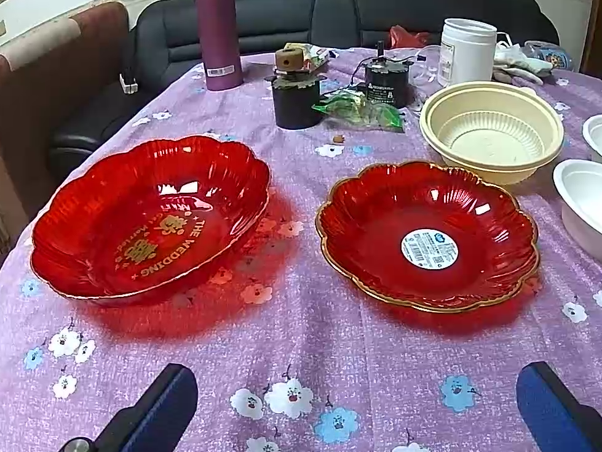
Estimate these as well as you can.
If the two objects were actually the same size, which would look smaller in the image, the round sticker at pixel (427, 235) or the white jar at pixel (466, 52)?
the white jar
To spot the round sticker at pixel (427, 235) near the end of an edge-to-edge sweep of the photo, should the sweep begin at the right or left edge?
left
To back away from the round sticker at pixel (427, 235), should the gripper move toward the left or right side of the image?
left
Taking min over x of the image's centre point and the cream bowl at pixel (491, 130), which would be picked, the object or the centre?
the centre
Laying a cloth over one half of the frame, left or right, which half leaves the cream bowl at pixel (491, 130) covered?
right
